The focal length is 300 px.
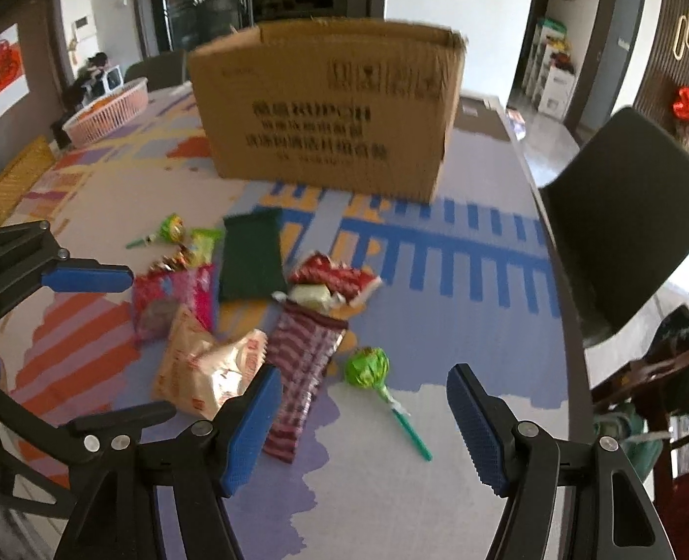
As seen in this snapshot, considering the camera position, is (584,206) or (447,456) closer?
(447,456)

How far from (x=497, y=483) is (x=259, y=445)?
2.82 inches

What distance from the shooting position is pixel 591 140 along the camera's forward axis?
0.475 metres

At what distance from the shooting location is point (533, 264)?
0.749 feet

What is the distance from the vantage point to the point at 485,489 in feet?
0.429

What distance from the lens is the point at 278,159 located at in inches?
10.58

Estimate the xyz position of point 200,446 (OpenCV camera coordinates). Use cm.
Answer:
(-3.9, 4.4, 6.6)

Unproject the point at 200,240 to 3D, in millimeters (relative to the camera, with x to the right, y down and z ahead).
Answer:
(-120, -33, 232)

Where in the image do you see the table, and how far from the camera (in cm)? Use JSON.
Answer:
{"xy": [410, 513], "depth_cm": 12.7}

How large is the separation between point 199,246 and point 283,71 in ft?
0.507

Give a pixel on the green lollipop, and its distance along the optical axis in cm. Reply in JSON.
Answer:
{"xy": [368, 368], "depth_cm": 16.0}

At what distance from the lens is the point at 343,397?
0.563 ft

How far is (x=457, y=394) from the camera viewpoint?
98 mm

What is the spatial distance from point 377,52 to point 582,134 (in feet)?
11.571

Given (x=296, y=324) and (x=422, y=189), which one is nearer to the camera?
(x=296, y=324)

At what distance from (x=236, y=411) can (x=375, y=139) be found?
8.55 inches

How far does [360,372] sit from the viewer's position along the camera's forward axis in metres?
0.159

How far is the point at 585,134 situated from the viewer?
2.208 meters

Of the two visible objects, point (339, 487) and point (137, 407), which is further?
point (339, 487)
